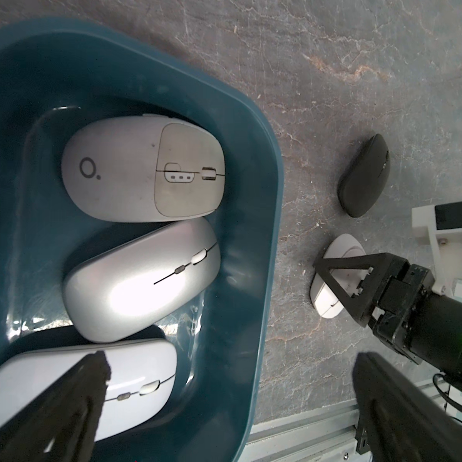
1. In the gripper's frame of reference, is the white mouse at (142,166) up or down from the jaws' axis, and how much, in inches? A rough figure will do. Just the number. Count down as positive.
-2
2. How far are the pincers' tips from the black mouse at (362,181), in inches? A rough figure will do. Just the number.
11
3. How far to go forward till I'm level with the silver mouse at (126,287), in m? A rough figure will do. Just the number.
0.07
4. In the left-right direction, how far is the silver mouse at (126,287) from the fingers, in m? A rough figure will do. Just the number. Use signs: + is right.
-0.06
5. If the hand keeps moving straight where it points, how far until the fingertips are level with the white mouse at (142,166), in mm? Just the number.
86
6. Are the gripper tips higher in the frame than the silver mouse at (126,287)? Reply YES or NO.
NO
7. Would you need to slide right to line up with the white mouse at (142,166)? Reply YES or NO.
NO
